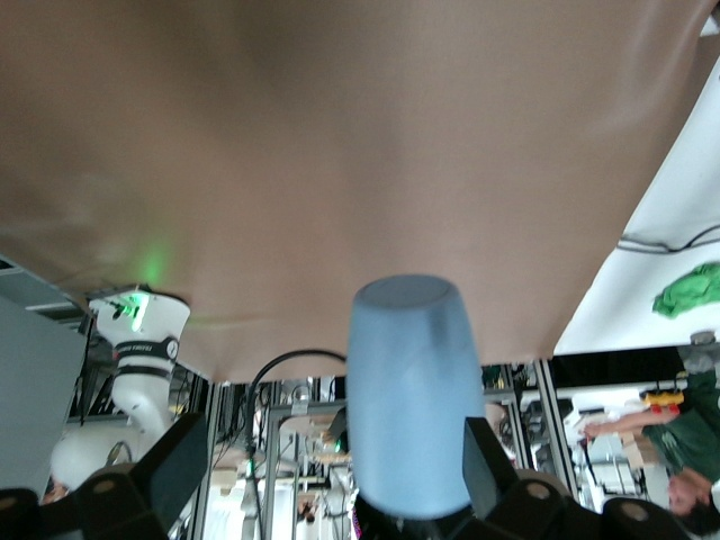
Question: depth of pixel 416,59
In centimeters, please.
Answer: ~49.6cm

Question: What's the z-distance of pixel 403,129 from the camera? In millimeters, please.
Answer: ~585mm

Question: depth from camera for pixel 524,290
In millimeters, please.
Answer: ~1025mm

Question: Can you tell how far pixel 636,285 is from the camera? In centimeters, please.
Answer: ~102.4cm

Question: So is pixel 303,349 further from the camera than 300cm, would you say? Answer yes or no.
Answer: No

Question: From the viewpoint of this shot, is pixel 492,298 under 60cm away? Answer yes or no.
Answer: No

